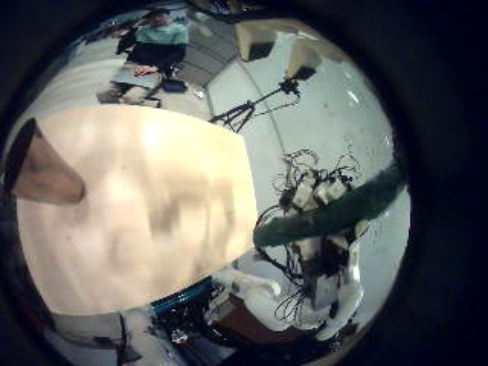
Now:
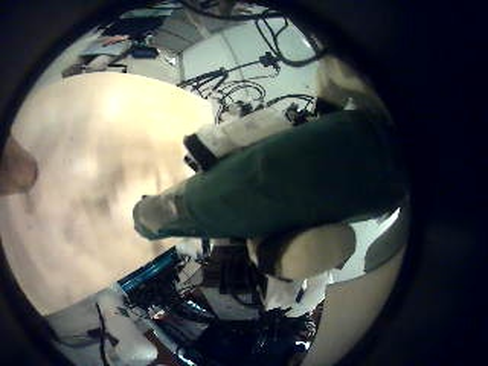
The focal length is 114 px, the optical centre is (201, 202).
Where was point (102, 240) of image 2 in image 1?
[148, 261]
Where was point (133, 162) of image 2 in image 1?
[183, 192]
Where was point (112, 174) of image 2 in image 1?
[164, 203]
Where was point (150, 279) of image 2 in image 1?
[181, 304]
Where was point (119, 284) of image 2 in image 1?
[152, 305]
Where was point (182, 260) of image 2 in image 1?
[216, 289]
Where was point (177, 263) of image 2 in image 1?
[211, 291]
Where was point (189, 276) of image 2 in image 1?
[218, 306]
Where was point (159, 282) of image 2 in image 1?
[189, 308]
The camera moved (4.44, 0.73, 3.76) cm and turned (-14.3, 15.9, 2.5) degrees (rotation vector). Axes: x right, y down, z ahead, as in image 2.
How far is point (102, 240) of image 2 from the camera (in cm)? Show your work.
Same point in image 1: (148, 261)
Lens distortion: too large to triangulate
Estimated depth: about 27.0 cm
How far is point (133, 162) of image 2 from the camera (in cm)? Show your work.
Same point in image 1: (183, 192)
Lens distortion: too large to triangulate
Estimated depth: about 33.1 cm
